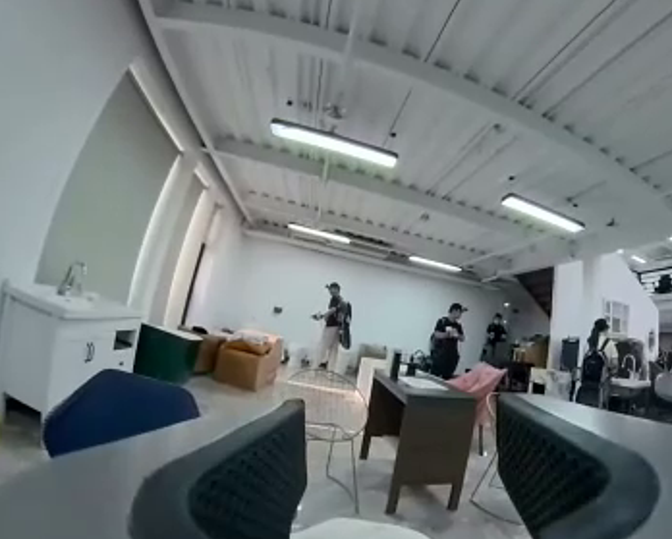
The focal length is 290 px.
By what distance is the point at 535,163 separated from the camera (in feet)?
7.576

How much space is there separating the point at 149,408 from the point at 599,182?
372.2 centimetres

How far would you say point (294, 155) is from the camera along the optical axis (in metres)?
3.442

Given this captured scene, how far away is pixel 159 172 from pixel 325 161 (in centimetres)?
181.7

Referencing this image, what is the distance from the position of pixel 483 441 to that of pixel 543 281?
3.021 meters

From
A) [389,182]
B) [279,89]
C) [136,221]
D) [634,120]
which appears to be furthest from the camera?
[389,182]

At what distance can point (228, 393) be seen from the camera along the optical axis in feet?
10.392

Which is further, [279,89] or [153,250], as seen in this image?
[153,250]

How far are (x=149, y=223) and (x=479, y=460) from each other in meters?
4.056

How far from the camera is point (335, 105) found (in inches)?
78.24

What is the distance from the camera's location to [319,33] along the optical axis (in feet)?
5.307

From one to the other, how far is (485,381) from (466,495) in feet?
3.810

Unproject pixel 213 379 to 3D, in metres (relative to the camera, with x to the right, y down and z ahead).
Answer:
(-1.537, 1.340, 3.504)

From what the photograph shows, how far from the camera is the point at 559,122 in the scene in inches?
68.16

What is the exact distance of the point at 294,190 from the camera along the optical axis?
4.510m

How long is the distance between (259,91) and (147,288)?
2352 mm

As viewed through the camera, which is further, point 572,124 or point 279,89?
point 279,89

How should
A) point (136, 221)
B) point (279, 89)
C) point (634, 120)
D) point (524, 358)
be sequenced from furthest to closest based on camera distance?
1. point (524, 358)
2. point (136, 221)
3. point (279, 89)
4. point (634, 120)

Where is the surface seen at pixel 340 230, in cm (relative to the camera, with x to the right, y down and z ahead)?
(7.2, -65.9, 500.2)

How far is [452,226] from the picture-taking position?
14.315 feet

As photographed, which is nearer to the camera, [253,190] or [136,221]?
[136,221]

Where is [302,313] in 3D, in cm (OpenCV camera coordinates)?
(-58.9, 76.4, 510.1)

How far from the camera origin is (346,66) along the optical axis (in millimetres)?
1716
